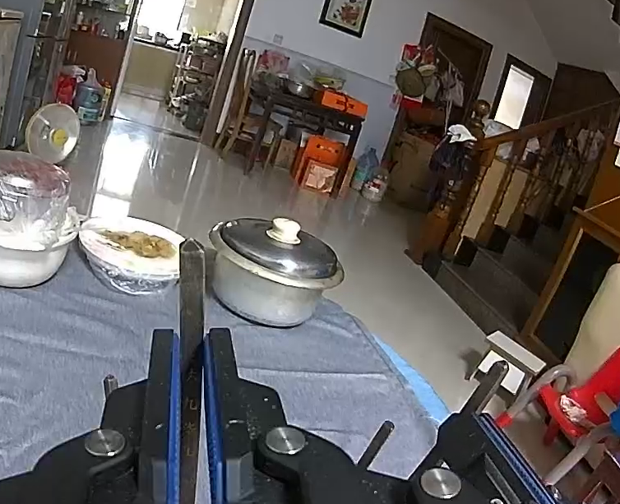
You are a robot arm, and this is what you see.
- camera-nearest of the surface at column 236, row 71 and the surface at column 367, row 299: The surface at column 367, row 299
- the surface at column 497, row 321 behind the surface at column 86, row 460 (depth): 2.62 m
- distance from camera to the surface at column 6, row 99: 2.36 m
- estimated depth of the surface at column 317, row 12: 4.63 m
